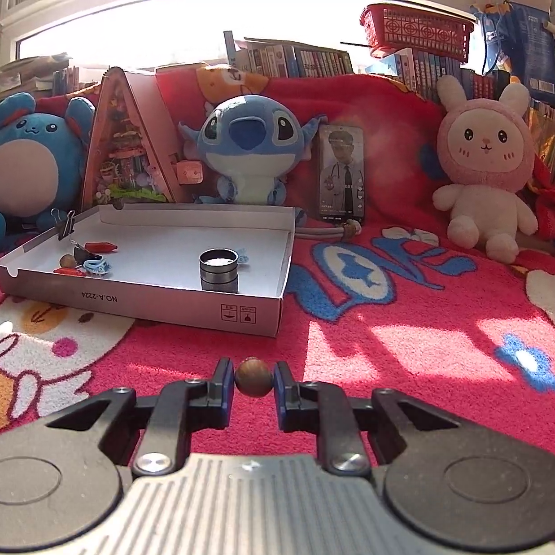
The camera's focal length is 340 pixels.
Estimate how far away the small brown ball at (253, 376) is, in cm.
12.8
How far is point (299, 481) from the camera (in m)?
0.052
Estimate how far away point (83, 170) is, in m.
0.455
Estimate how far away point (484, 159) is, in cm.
36.7
